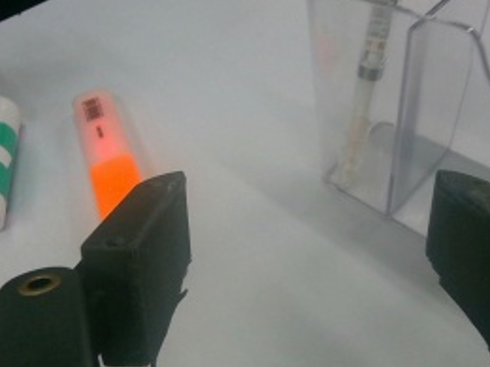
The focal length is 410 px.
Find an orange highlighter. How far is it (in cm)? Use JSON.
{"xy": [115, 177], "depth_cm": 21.2}
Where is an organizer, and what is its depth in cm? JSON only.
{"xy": [428, 117], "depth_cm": 13.7}
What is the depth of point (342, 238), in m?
0.192
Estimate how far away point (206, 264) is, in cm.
19.2
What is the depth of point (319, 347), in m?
0.162
